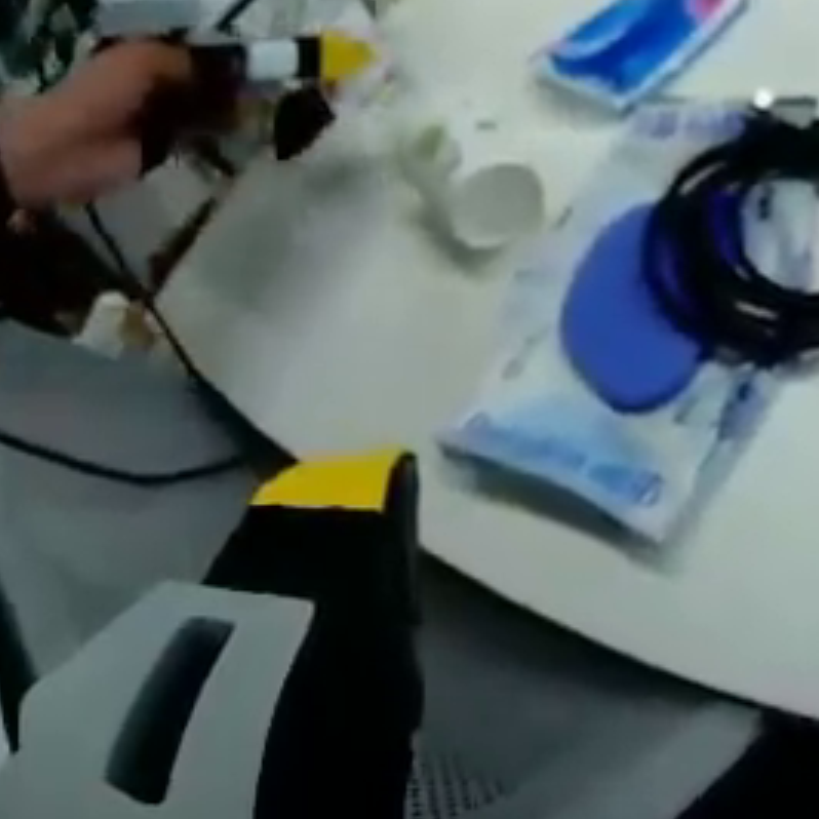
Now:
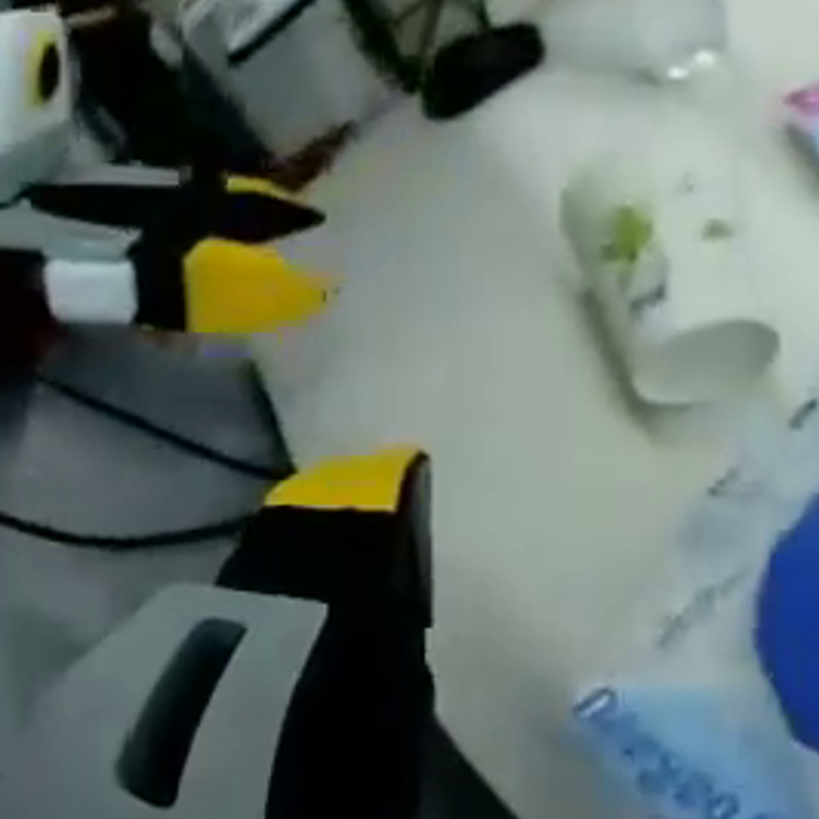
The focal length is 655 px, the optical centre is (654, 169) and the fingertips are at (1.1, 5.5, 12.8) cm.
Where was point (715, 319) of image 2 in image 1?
[493, 164]
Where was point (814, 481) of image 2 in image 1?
[577, 254]
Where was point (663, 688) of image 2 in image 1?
[516, 401]
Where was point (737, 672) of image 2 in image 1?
[563, 379]
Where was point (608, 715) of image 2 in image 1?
[484, 429]
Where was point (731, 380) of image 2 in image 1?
[519, 221]
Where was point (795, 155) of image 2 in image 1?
[541, 89]
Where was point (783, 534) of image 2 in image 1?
[567, 290]
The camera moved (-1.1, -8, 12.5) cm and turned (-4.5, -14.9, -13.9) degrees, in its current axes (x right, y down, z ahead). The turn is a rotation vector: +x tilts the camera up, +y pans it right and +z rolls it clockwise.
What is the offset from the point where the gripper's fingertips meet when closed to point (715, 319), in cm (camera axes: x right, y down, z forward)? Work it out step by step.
In image 1: (493, 164)
Lens distortion: small
Without the rotation = (493, 164) rotated by (4.5, 14.9, 13.9) degrees = (676, 96)
Parallax in y = 96 - 319 = -223 px
Pixels from centre = 96 - 169 = -73 px
Depth = (focal length * move down - pixels from centre * move ahead) / parallax = (655 * (-8) - (-73) * 12.5) / (-223) = (-5240 - (-912.5)) / (-223) = -4327.5 / (-223) = 19.4 cm
Right of the camera ~ 1.9 cm
Down from the camera ~ 4.6 cm
From the fingertips = (right, down, depth) - fingertips = (1.9, 4.6, 19.4) - (1.1, 5.5, 12.8) = (0.8, -0.9, 6.6) cm
Is that point where the fingertips would close? no
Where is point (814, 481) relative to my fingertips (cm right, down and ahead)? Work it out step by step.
In image 1: (577, 254)
Lens distortion: too large to triangulate
Depth ~ 18.1 cm
Right of the camera ~ 4.9 cm
Down from the camera ~ 9.6 cm
From the fingertips = (right, down, depth) - fingertips = (4.9, 9.6, 18.1) - (1.1, 5.5, 12.8) = (3.8, 4.1, 5.3) cm
Is that point where the fingertips would close? no
